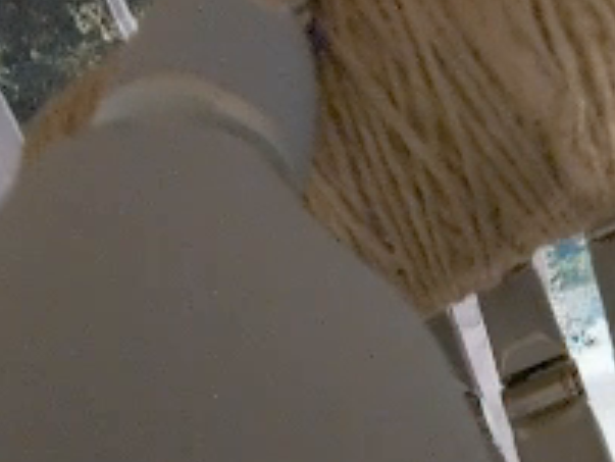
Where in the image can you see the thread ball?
(481,44)

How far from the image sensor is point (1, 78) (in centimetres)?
54.3

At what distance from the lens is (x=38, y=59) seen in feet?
1.723

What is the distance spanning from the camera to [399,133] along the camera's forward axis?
10.9cm

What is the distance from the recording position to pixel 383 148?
0.360ft

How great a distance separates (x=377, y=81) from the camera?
0.358 ft
